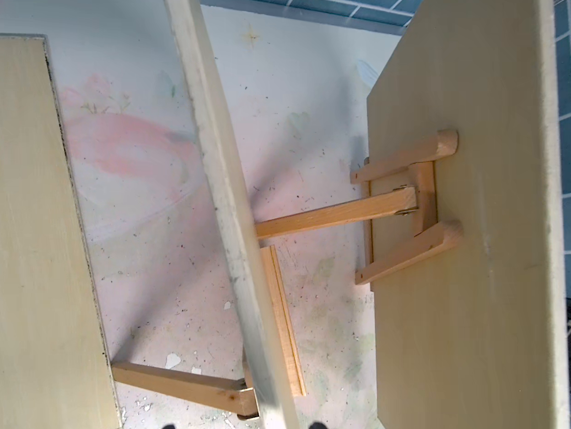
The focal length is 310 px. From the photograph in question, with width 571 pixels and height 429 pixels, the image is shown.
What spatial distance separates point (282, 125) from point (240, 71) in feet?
0.319

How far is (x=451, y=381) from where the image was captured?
0.267 m

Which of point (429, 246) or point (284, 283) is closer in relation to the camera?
point (429, 246)

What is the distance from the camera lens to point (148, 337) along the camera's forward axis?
14.29 inches

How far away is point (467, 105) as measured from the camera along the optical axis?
260mm

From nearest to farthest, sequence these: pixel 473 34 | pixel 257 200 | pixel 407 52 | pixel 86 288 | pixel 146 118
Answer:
pixel 473 34
pixel 86 288
pixel 407 52
pixel 146 118
pixel 257 200

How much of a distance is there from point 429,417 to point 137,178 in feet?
1.356

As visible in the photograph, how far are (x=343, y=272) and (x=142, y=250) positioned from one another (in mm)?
316

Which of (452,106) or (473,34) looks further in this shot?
(452,106)

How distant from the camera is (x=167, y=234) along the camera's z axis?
1.295 feet

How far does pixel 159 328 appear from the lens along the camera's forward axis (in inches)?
14.62

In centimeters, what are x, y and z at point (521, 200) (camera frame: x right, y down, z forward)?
(13.7, -0.6, 20.5)

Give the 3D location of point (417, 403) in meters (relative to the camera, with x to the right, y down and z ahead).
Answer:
(0.137, 0.186, 0.325)

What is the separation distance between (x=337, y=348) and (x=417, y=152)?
0.318 metres

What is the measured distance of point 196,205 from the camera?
41.9 centimetres

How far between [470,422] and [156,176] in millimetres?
403

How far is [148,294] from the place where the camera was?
14.61 inches

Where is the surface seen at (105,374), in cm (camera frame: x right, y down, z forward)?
(-21.8, 18.0, 32.8)

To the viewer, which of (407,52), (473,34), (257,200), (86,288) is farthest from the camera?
(257,200)

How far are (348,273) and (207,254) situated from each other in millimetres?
240

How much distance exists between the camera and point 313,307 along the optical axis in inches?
18.96

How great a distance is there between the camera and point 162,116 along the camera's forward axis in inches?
16.34

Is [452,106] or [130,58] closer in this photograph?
[452,106]
